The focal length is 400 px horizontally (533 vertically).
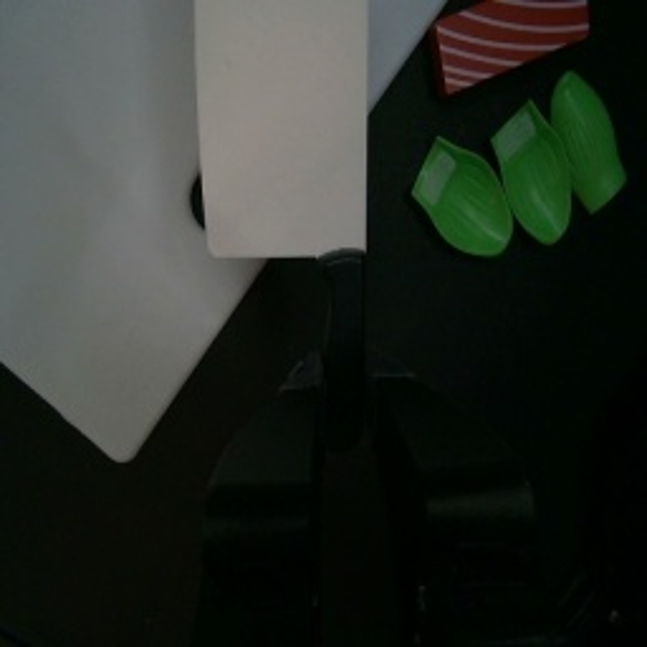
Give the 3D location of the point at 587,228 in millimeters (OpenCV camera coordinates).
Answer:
(148, -40, 220)

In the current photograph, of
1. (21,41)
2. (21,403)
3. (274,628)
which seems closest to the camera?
(274,628)

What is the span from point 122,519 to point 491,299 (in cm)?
22.4

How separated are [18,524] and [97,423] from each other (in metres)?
0.06

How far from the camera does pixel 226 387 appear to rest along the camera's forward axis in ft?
0.69

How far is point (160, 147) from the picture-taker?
0.18 m

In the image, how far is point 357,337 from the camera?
116mm

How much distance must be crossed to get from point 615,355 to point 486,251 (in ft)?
0.34

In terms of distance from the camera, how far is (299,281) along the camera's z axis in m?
0.20

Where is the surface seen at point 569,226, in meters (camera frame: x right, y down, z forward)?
(0.137, -0.041, 0.218)

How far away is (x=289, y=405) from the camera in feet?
0.34

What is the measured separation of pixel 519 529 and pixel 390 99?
0.545 ft

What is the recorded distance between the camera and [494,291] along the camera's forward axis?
0.720 ft

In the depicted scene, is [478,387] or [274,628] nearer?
[274,628]

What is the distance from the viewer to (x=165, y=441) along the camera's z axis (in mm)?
212

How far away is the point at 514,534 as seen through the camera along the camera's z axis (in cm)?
7.1

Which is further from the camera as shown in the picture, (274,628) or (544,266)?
(544,266)
